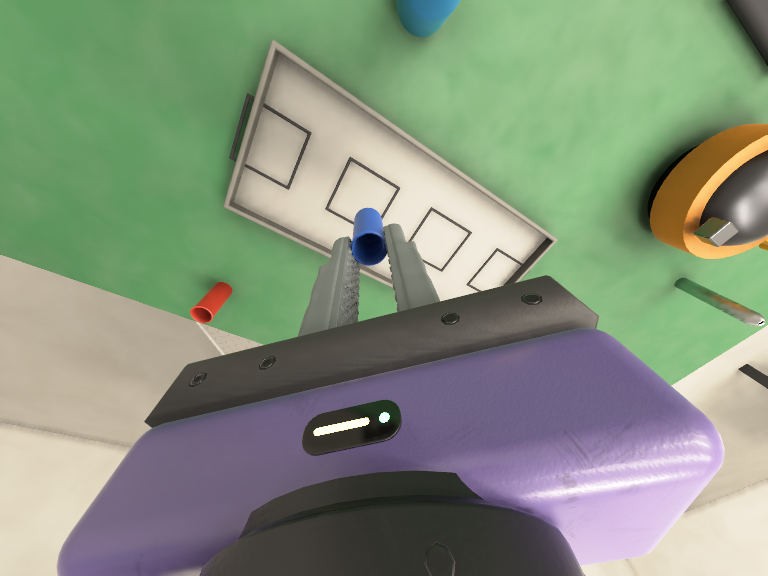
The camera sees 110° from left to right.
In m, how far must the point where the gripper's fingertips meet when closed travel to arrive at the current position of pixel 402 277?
0.075

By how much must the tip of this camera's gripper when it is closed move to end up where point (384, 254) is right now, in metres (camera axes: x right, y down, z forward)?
(0.009, 0.007, -0.012)

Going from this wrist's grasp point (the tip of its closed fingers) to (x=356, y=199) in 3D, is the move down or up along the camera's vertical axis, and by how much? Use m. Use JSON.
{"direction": "up", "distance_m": 0.067}

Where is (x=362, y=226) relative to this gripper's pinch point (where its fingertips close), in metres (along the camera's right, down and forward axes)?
(-0.005, -0.012, -0.010)

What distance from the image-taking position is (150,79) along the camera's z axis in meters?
0.234

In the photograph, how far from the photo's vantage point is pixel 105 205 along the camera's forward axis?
28.5cm

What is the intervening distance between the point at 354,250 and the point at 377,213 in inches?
1.95

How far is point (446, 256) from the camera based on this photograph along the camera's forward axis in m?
0.332

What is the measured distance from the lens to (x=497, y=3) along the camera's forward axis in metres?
0.223

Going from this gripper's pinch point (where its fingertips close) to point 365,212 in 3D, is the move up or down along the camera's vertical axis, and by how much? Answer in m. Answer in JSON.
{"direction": "up", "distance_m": 0.028}

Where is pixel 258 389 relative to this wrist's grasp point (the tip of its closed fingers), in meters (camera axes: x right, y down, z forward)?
(-0.022, 0.053, -0.118)

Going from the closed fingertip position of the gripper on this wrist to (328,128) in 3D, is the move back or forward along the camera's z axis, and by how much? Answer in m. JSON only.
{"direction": "forward", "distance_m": 0.071}

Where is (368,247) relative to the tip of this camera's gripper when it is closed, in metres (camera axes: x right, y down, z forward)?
(-0.002, -0.001, 0.010)

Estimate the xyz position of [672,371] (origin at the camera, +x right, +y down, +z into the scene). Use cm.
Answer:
(52.5, 15.2, 49.0)

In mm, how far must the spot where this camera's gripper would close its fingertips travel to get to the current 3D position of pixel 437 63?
191

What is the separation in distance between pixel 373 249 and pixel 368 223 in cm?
2.0

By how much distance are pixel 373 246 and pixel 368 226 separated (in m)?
0.024

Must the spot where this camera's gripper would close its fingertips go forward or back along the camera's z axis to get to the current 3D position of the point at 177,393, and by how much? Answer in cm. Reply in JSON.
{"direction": "back", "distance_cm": 11.1}

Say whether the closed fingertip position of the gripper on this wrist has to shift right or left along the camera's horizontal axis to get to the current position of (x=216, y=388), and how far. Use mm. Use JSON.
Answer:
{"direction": "left", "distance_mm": 35}

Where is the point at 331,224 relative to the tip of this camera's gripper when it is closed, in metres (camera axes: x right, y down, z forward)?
(-0.050, -0.043, 0.119)
